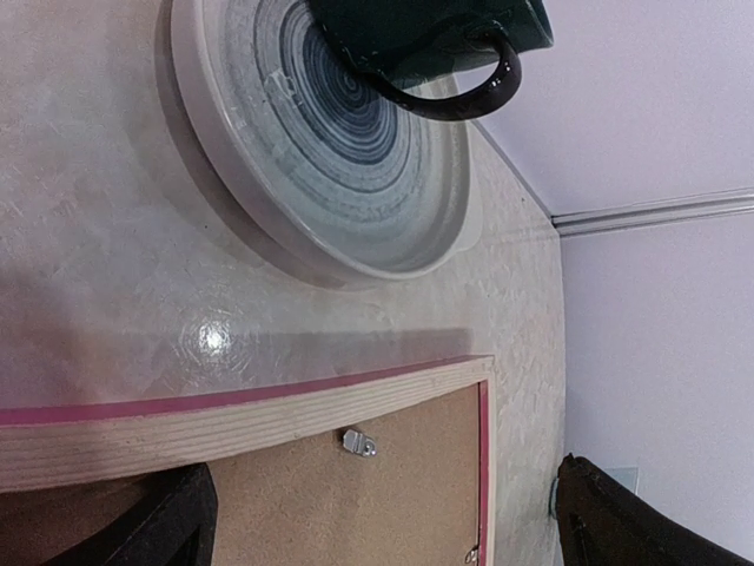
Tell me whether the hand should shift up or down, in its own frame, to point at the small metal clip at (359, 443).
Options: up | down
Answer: down
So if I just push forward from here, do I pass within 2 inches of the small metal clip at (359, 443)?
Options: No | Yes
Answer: Yes
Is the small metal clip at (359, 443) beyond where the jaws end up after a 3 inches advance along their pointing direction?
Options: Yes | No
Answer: No
